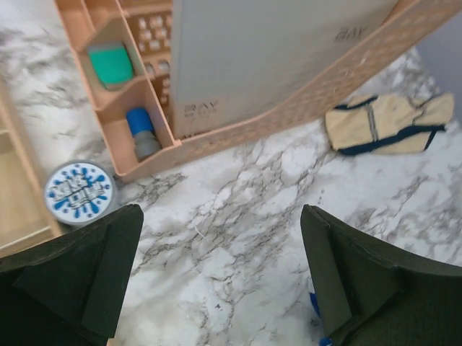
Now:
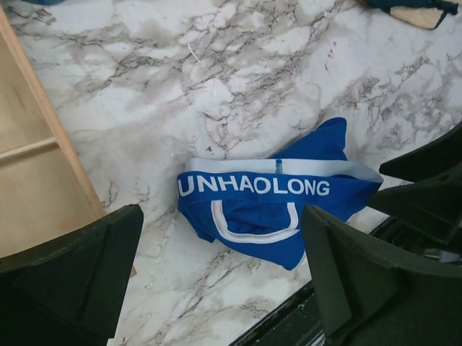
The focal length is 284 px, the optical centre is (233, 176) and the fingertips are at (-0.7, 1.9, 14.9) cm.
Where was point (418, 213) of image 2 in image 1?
out of view
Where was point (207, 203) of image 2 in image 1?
out of view
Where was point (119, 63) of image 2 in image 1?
[145, 254]
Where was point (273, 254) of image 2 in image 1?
out of view
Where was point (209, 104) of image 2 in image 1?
[215, 269]
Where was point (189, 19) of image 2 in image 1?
[195, 209]
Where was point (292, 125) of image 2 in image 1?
[292, 270]
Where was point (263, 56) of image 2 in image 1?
[257, 220]
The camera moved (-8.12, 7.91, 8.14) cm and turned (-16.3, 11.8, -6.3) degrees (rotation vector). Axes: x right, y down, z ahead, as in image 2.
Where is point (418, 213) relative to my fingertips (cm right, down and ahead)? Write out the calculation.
In image 1: out of view, so can't triangulate
Estimated depth ≈ 27.9 cm
Right of the camera ≈ 18.4 cm
Down from the camera ≈ 3.7 cm
Offset = (right, down, depth) − fingertips = (18.4, 3.7, 27.9) − (-0.7, 1.9, 14.9) = (19.1, 1.8, 13.0) cm
Is that point where the fingertips would close? no
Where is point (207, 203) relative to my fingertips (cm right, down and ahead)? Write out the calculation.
In image 1: out of view, so can't triangulate
Estimated depth ≈ 24.2 cm
Right of the camera = (x − centre x) × depth ÷ focal length = (207 − 233) × 24.2 ÷ 284 = -2.2 cm
Down from the camera = (y − centre y) × depth ÷ focal length = (203 − 176) × 24.2 ÷ 284 = 2.3 cm
Offset = (right, down, depth) − fingertips = (-2.2, 2.3, 24.2) − (-0.7, 1.9, 14.9) = (-1.5, 0.4, 9.3) cm
Is that point where the fingertips would close? no
